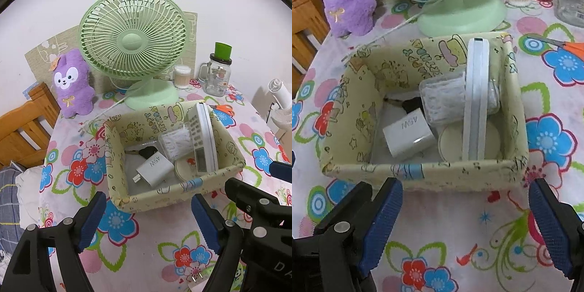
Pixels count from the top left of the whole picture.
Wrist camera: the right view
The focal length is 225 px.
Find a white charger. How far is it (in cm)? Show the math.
Location: (408, 133)
Opposite edges: (399, 119), (417, 153)
Size in the image = √((417 − 399)² + (153 − 119)²) = 38 px
Real size ≈ 4.7 cm
Distance from the camera = focal length × real size ÷ size in the image = 225 × 4.7 ÷ 38 = 27.8 cm
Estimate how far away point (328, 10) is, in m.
0.38
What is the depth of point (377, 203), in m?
0.09
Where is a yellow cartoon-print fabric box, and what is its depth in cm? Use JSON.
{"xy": [516, 93], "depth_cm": 19.5}
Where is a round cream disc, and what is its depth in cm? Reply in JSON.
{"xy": [452, 146], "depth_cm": 26.3}
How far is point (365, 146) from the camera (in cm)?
26.3
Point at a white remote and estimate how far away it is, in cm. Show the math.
Location: (476, 96)
Opposite edges: (464, 99), (488, 100)
Size in the image = √((488 − 464)² + (100 − 99)²) = 24 px
Real size ≈ 2.1 cm
Distance from the camera = focal length × real size ÷ size in the image = 225 × 2.1 ÷ 24 = 19.7 cm
